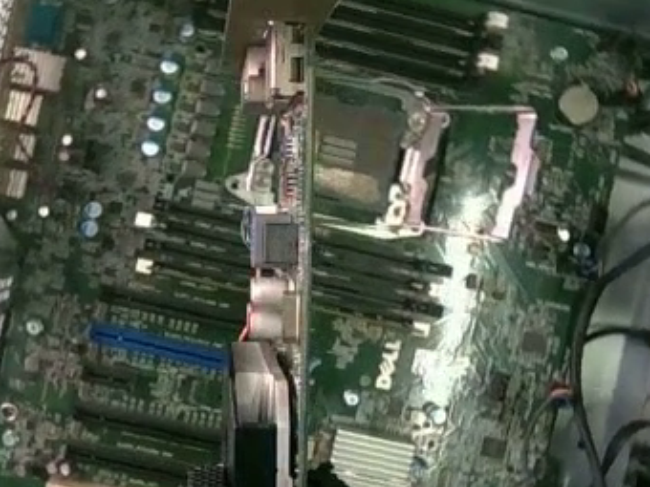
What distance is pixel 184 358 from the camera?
1.210ft

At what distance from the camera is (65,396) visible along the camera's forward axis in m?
0.369

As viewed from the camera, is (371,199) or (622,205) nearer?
(371,199)

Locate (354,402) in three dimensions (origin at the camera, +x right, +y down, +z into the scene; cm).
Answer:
(1.4, 8.1, 38.8)

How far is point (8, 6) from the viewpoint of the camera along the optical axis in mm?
321

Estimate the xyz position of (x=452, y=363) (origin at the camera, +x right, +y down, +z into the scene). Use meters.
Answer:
(0.064, 0.062, 0.396)

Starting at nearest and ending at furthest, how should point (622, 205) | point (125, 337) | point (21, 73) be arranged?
point (21, 73), point (125, 337), point (622, 205)

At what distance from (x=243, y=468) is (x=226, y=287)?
0.247 meters

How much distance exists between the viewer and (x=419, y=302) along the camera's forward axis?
1.275 ft

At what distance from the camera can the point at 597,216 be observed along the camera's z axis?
1.330ft

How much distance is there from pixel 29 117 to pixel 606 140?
289mm

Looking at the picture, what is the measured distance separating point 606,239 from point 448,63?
4.90 inches

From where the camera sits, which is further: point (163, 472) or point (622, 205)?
point (622, 205)

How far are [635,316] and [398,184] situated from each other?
0.152 m

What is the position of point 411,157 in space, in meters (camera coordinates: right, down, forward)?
(0.043, -0.043, 0.387)

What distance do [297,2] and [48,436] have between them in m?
0.305

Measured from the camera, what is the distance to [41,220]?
36.4cm

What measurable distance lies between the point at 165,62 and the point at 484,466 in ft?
0.863

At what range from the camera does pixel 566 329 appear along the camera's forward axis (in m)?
0.406

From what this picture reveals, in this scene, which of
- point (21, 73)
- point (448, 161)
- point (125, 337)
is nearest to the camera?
point (21, 73)

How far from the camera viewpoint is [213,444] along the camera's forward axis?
376mm

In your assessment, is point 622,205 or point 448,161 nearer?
point 448,161

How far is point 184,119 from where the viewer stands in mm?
374
